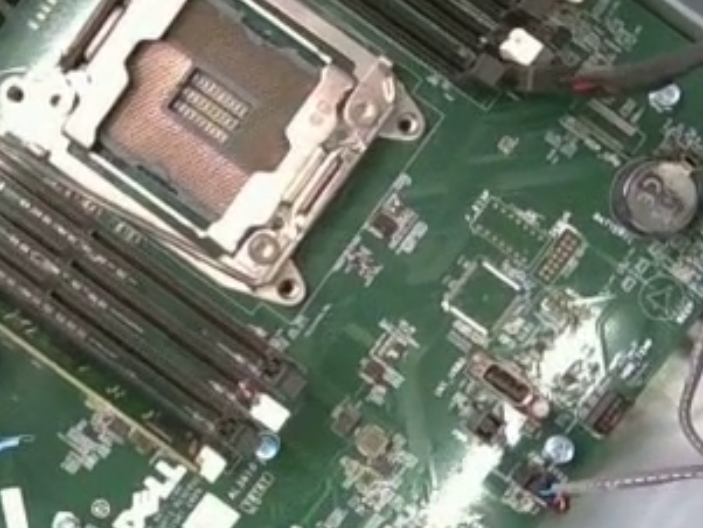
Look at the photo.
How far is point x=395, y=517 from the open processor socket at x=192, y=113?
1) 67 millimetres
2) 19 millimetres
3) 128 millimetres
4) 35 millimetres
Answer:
3
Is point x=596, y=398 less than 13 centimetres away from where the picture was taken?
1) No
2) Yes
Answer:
1
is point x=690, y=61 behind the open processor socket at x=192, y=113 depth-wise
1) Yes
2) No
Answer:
2
